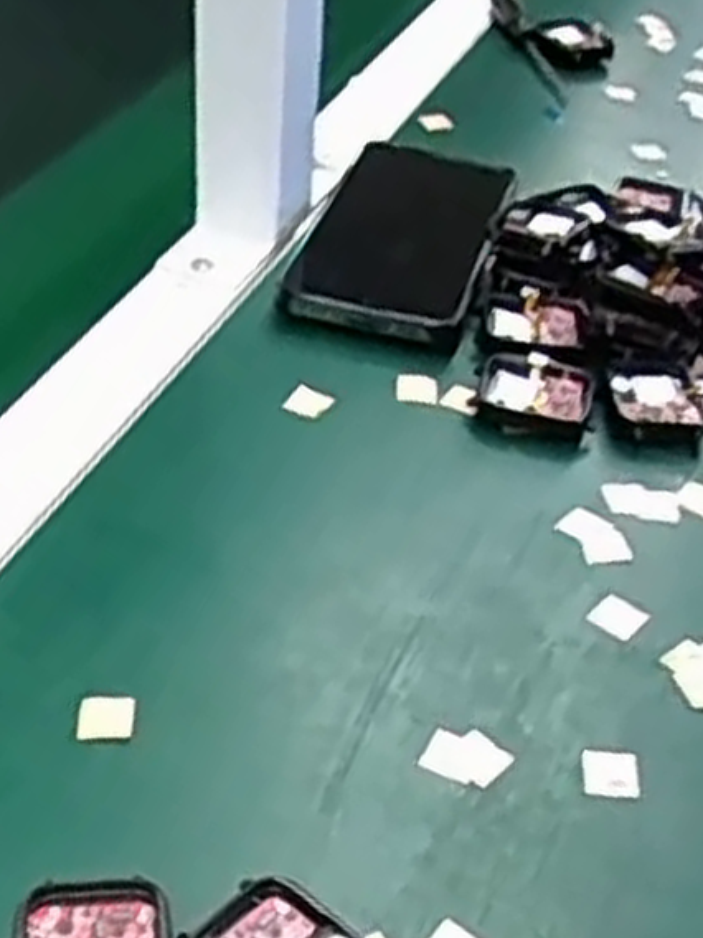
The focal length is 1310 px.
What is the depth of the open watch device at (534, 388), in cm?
50.4
